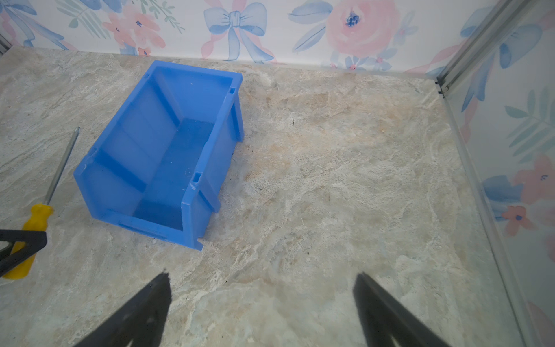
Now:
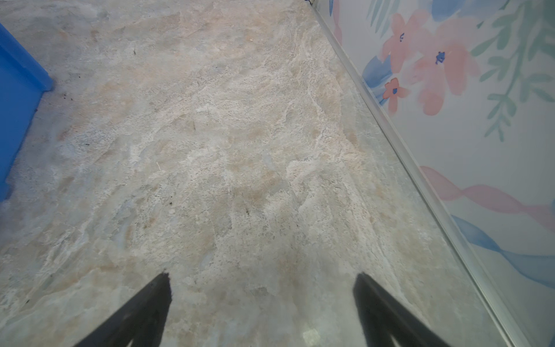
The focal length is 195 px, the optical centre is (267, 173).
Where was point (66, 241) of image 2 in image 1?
[246, 253]
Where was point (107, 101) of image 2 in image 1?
[274, 158]
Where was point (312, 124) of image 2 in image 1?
[426, 228]
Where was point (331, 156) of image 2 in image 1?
[438, 264]
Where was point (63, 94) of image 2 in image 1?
[248, 146]
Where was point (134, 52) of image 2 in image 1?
[293, 122]
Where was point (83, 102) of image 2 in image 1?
[260, 155]
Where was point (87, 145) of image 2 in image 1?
[260, 189]
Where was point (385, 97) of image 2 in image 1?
[504, 216]
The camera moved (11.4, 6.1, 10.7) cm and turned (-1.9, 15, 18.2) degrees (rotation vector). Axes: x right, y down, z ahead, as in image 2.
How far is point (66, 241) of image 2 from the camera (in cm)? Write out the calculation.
In image 1: (246, 253)
Lens distortion: small, but non-square pixels can throw off triangulation
Estimated depth ≈ 17.9 cm
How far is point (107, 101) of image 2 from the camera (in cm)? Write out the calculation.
In image 1: (274, 158)
Lens distortion: small
Without the rotation = (274, 158) rotated by (1.9, -15, -18.2) degrees = (217, 158)
Disparity in x = 217 - 107 = 110 px
Pixels from centre = 217 - 267 = -50 px
Depth = (focal length * move right - pixels from centre * move ahead) / disparity = (195 * 11.4 - (-50) * 10.7) / 110 = (2223 - (-535)) / 110 = 2758 / 110 = 25.1 cm
